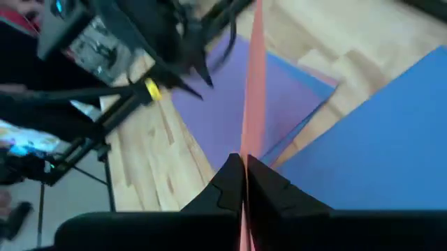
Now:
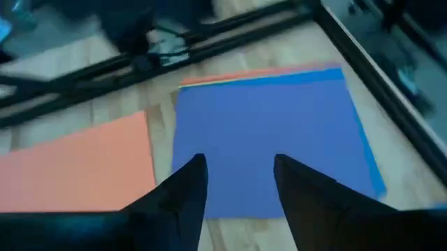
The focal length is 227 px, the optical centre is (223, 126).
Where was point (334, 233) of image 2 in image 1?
on the gripper
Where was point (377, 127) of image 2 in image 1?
[379, 20]
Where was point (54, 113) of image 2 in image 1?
[139, 106]
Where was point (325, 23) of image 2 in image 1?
out of view
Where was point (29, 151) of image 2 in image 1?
[131, 133]
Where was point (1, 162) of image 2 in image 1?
[118, 145]
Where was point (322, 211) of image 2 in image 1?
on the gripper
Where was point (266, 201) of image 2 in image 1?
[291, 109]
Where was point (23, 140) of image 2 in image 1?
[126, 128]
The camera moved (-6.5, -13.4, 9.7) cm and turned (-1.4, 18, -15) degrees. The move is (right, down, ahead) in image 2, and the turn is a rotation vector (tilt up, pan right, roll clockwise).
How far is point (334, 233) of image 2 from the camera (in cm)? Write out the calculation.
Same point in image 1: it moves with the camera, so can't triangulate
Depth ~ 6.1 cm
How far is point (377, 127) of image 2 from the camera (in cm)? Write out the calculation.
Same point in image 1: (379, 20)
Lens distortion: small
Without the rotation = (379, 20) rotated by (1.4, -18, 15) degrees = (310, 60)
Shift in x = 310 - 377 = -67 px
Pixels from centre = 310 - 223 = 87 px
Depth = (focal length * move right - pixels from centre * move ahead) / shift = (227 * (-6.5) - 87 * 9.7) / (-67) = (-1475.5 - 843.9) / (-67) = -2319.4 / (-67) = 34.6 cm
